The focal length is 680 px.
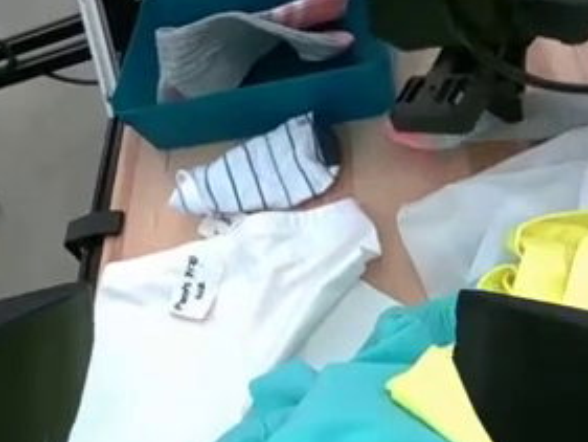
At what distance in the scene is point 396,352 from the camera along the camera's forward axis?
1.274ft

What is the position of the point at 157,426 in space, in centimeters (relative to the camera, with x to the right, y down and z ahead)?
(-9.8, 14.6, 47.8)

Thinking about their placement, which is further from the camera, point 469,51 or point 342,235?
point 342,235

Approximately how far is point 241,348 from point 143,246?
0.151 metres

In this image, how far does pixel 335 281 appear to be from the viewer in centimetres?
49.1

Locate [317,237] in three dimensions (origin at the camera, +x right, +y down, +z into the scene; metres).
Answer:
(0.016, 0.012, 0.518)

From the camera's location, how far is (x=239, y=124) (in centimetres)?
60.6

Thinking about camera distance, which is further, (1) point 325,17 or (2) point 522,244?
(1) point 325,17

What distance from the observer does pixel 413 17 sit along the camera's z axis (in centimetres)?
36.4

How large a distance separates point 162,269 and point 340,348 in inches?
6.74

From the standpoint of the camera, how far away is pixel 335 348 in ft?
1.553

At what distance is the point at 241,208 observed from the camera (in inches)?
21.96

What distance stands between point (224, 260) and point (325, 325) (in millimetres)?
102

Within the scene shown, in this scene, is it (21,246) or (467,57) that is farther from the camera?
(21,246)

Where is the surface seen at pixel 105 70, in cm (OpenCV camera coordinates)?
(-20.0, -16.0, 69.5)

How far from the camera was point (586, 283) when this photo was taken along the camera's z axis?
0.369m

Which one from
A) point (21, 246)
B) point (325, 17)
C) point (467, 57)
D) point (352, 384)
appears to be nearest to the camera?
point (352, 384)

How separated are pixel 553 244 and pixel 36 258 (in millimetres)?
1699

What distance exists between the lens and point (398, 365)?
0.371 metres

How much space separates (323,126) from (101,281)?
0.760 feet

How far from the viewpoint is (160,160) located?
643mm

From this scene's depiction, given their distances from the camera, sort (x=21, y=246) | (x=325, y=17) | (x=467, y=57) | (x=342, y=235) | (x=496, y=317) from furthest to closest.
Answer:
(x=21, y=246) > (x=325, y=17) > (x=342, y=235) > (x=467, y=57) > (x=496, y=317)

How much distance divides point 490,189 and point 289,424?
215 millimetres
